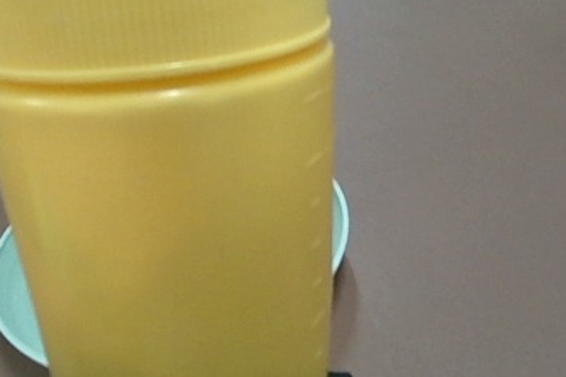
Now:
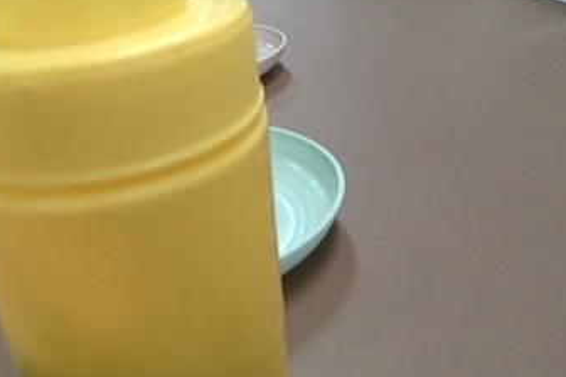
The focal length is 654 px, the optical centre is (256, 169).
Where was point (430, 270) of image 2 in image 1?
[433, 321]
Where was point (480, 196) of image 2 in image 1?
[493, 222]
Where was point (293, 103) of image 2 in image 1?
hidden
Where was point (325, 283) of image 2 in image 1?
hidden
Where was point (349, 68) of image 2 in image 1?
[368, 37]
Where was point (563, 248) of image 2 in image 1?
out of view
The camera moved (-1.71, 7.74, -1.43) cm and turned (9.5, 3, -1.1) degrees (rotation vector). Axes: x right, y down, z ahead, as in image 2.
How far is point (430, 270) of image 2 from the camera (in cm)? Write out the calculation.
Same point in image 1: (433, 321)
Lens distortion: small
Without the rotation = (433, 321) rotated by (-9.5, -3, 1.1) degrees = (401, 441)
Disparity in y = 441 - 270 = 171 px
Pixels from centre = 441 - 169 = 272 px
Depth = (focal length * move down - pixels from centre * move ahead) / disparity = (654 * 7.74 - 272 * (-1.43)) / 171 = (5061.96 - (-388.96)) / 171 = 5450.92 / 171 = 31.9 cm
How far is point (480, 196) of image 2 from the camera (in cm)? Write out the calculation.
Same point in image 1: (493, 222)
Lens distortion: small
Without the rotation = (493, 222) rotated by (-9.5, -3, 1.1) degrees = (459, 336)
Disparity in y = 336 - 196 = 140 px
Pixels from centre = 336 - 169 = 167 px
Depth = (focal length * move down - pixels from centre * move ahead) / disparity = (654 * 7.74 - 167 * (-1.43)) / 140 = (5061.96 - (-238.81)) / 140 = 5300.77 / 140 = 37.9 cm
